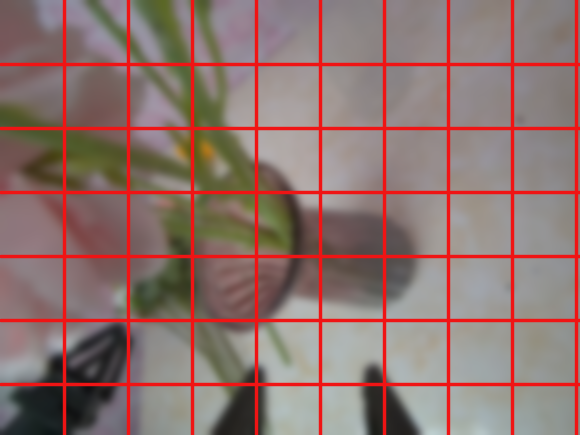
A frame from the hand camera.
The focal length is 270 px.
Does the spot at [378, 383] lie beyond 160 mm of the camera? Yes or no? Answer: No.
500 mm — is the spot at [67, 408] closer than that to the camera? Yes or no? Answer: Yes.
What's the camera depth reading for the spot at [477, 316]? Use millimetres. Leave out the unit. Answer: 247
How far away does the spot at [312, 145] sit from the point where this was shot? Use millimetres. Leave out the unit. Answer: 428
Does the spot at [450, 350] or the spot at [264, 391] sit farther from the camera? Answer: spot at [450, 350]
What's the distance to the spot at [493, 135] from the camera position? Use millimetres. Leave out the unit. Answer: 265
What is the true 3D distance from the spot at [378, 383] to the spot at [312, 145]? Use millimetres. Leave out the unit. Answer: 383
